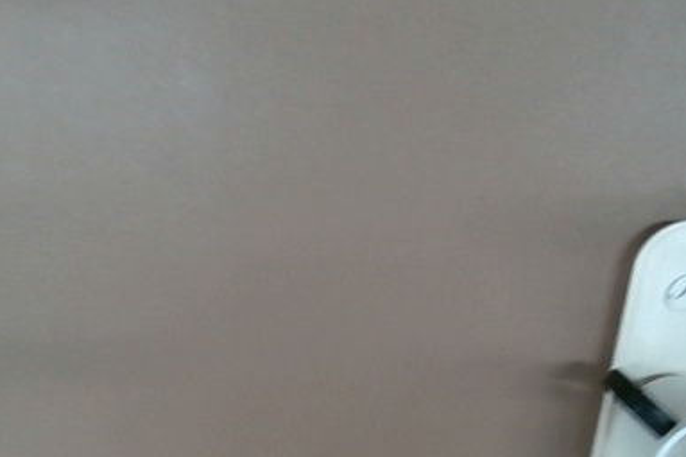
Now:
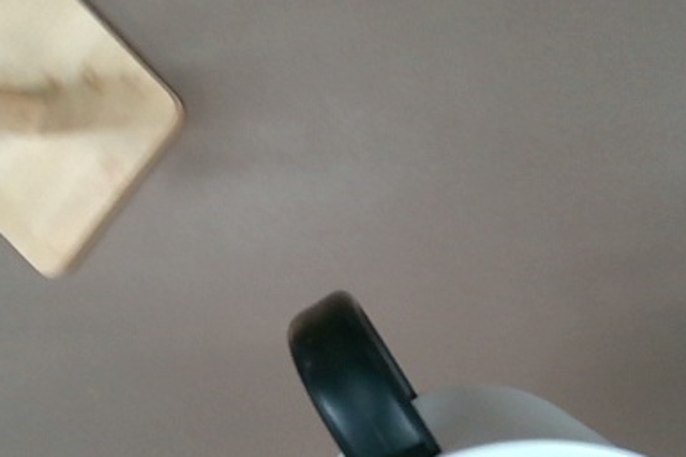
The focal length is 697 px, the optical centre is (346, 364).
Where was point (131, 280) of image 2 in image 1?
out of view
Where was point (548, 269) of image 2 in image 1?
[261, 141]
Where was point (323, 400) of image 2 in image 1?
moved
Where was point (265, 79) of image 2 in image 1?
out of view
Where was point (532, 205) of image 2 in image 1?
[250, 77]
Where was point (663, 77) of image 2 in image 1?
out of view
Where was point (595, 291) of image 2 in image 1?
[301, 167]
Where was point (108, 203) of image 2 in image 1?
out of view
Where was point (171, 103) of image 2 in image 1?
out of view
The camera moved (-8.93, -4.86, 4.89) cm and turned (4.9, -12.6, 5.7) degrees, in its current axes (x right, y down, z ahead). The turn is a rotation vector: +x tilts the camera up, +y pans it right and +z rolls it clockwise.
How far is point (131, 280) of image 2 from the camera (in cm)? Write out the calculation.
In image 1: out of view, so can't triangulate
Depth by eye: about 49.1 cm
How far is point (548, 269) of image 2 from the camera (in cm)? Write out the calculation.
In image 1: (261, 141)
Lens distortion: small
Corrected for the turn = (261, 141) rotated by (-4.9, 12.6, -5.7) degrees = (397, 208)
Parallax in x = 397 - 548 = -151 px
Pixels from centre = 397 - 346 = 51 px
Depth = (focal length * move right - pixels from centre * move ahead) / parallax = (697 * (-8.93) - 51 * 4.89) / (-151) = (-6224.21 - 249.39) / (-151) = -6473.6 / (-151) = 42.9 cm
